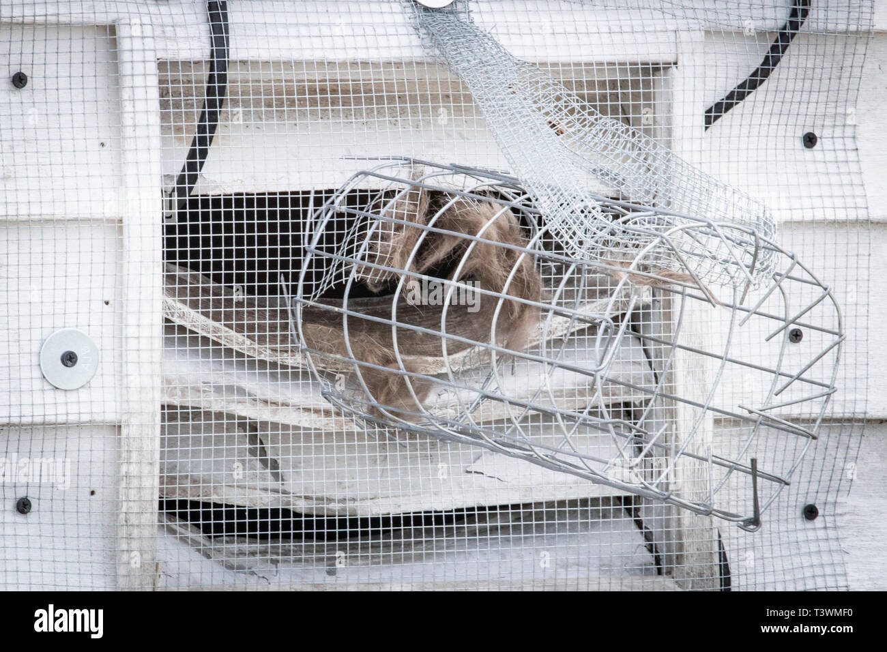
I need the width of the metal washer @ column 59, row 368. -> 38 millimetres
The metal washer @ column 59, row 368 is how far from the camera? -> 794 millimetres
